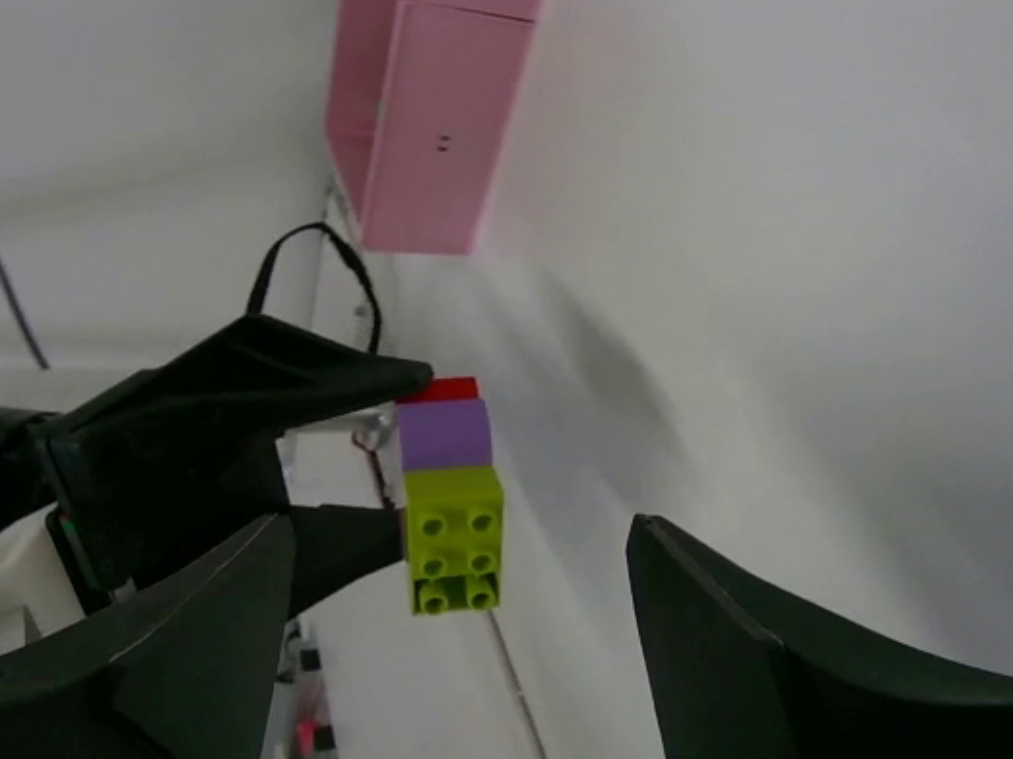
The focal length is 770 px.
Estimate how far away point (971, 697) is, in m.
0.057
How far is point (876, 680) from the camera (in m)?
0.068
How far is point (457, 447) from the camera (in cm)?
26.1
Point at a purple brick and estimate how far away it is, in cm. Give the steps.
Pixel: (445, 435)
Edge pixels: (401, 438), (490, 431)
Apparent size = √((490 − 401)² + (438 − 431)²) = 89 px
Actual size ≈ 3.1 cm
Distance from the camera = focal length × actual size / apparent size = 770 × 3.1 / 89 = 26.8 cm
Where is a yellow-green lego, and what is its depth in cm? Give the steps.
Pixel: (453, 519)
Edge pixels: (454, 468), (454, 610)
Apparent size = 610 − 468 = 142 px
Actual size ≈ 5.0 cm
Distance from the camera = focal length × actual size / apparent size = 770 × 5.0 / 142 = 27.1 cm
